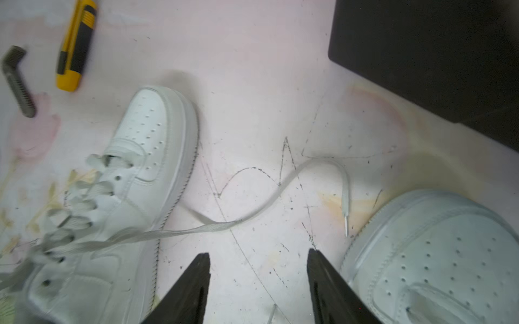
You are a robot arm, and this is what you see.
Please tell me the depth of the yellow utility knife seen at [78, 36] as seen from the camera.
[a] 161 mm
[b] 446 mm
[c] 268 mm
[c] 268 mm
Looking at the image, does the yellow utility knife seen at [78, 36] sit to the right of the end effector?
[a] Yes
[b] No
[b] No
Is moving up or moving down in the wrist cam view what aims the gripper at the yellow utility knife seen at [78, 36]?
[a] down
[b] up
[b] up
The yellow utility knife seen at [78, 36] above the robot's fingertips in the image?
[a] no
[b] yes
[b] yes
